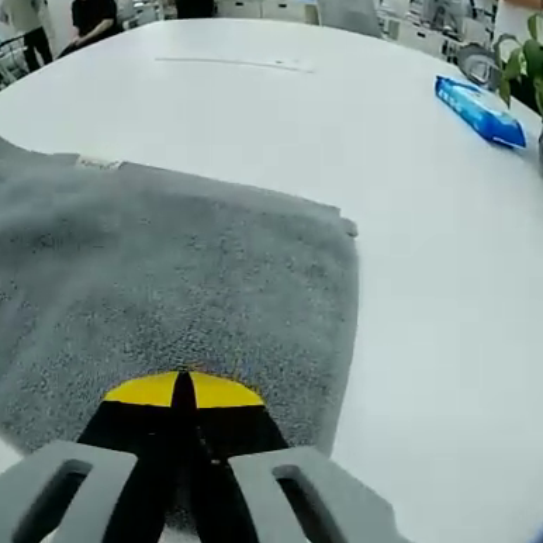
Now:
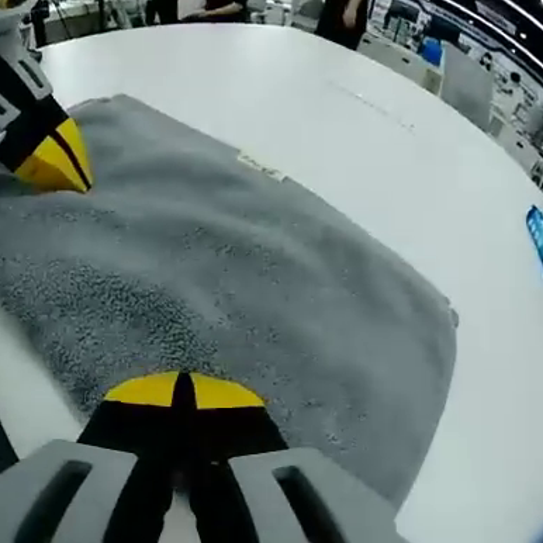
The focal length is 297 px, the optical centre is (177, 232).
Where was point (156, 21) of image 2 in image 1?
[39, 66]
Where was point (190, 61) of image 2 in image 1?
[52, 98]
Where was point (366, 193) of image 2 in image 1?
[220, 143]
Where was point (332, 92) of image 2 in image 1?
[189, 66]
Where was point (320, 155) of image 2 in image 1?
[168, 130]
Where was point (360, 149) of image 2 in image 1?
[215, 106]
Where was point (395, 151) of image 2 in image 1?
[258, 90]
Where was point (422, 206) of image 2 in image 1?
[293, 127]
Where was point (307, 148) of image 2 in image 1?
[155, 130]
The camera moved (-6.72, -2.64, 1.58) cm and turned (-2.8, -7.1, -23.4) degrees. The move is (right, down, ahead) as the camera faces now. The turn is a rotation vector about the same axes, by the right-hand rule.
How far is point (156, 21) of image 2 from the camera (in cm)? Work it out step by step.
Same point in image 1: (39, 66)
Lens distortion: too large to triangulate
Depth by eye ≈ 197.0 cm
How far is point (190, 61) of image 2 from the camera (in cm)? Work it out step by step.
Same point in image 1: (52, 98)
Lens distortion: too large to triangulate
Depth by eye ≈ 42.2 cm
